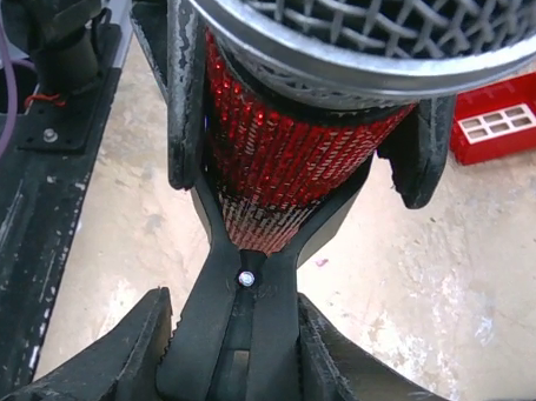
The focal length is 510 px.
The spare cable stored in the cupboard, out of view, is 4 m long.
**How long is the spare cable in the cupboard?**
4 m

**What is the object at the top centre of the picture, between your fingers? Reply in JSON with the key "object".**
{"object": "shiny red cylinder with a silver mesh top"}

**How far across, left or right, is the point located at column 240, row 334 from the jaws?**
right 3 millimetres

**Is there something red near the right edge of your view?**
Yes, there is.

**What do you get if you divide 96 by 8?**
Dividing 96 by 8 gives 12.

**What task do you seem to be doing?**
Gripping a cylindrical object

